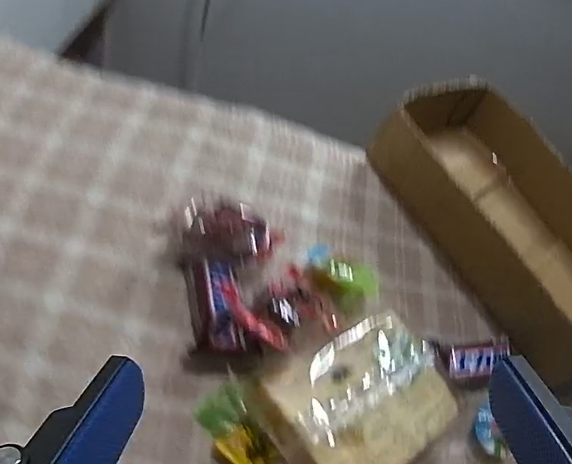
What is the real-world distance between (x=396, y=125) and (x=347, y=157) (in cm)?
5.4

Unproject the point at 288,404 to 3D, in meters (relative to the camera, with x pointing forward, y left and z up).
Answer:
(0.215, -0.001, -0.084)

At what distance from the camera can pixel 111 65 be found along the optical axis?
2.597 ft

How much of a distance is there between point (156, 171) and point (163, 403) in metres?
0.156

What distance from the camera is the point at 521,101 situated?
0.746 metres

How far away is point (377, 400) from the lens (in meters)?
0.234

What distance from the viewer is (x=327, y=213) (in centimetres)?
33.9

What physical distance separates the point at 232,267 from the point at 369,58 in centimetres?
58.9

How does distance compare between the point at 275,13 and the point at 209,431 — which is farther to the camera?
the point at 275,13

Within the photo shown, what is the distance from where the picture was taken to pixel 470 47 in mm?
679

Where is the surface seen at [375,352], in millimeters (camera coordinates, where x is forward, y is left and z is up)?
(254, -51, -69)

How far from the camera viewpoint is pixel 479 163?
1.425 feet

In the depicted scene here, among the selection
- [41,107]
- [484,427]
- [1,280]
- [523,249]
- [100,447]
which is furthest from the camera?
[523,249]

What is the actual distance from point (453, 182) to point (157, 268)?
0.679ft

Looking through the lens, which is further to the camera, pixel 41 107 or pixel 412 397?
pixel 41 107

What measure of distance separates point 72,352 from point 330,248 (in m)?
0.184

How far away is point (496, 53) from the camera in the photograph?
68.0cm

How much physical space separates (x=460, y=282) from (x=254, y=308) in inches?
7.43

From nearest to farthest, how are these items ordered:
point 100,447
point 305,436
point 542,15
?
1. point 100,447
2. point 305,436
3. point 542,15

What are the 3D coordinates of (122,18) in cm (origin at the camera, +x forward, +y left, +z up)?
(70.9, 28.9, 36.8)

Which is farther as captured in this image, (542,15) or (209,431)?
(542,15)

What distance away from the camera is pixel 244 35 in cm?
72.3

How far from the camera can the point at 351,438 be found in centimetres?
21.5
